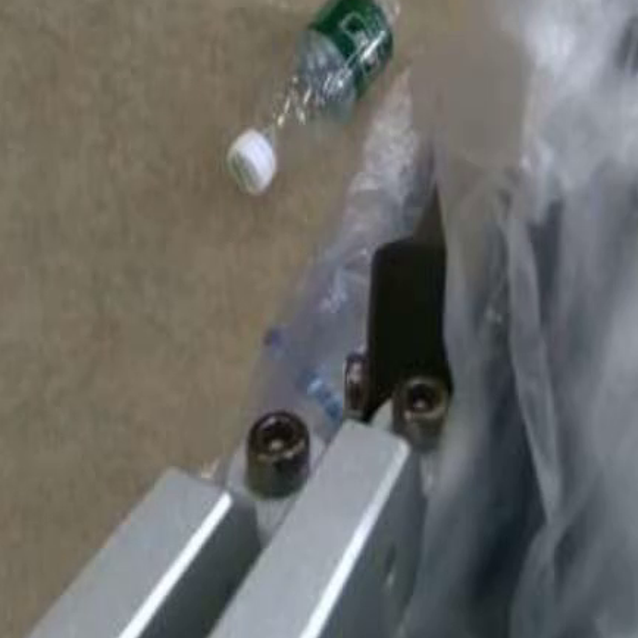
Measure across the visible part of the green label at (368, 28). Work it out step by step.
True size ≈ 4.3 cm
Opposite edges: (338, 50), (385, 17)
Size in pixels = √((385 − 338)² + (50 − 17)²) = 57 px
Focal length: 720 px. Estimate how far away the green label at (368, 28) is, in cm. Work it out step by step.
Depth = focal length × true size ÷ size in pixels = 720 × 4.3 ÷ 57 = 54.3 cm
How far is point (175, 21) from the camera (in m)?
0.523
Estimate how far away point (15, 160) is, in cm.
45.7
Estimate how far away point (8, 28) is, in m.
0.481
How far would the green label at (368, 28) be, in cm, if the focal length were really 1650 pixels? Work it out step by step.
Depth = focal length × true size ÷ size in pixels = 1650 × 4.3 ÷ 57 = 124.5 cm
